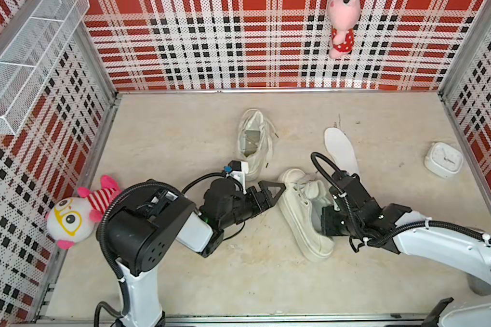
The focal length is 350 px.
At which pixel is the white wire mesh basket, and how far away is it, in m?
(19, 72), 0.753 m
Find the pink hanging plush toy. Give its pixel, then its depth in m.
(344, 6), 0.921 m
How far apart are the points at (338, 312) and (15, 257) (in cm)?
74.3
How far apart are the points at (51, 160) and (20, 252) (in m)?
0.24
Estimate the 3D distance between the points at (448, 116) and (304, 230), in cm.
72.8
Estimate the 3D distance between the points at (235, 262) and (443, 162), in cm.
64.5
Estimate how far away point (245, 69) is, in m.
1.24
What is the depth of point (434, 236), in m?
0.55
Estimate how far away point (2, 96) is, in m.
0.71
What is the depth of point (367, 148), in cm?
109.5
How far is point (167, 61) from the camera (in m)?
1.20
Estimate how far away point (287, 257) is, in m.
0.87
